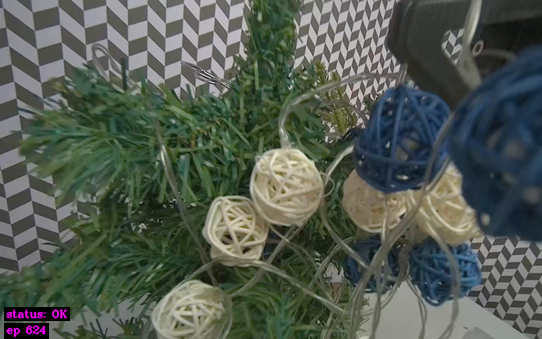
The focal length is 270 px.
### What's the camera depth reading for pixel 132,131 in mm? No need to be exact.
Approx. 133 millimetres

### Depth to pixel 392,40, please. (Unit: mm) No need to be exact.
Approx. 111 millimetres

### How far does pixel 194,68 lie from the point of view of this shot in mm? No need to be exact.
Approx. 527 millimetres

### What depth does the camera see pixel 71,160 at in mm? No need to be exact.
Approx. 121 millimetres

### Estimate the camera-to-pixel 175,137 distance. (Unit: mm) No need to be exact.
Approx. 137 millimetres

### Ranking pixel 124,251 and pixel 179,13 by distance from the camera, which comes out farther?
Pixel 179,13

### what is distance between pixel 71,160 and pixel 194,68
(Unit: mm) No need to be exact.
Approx. 441 millimetres

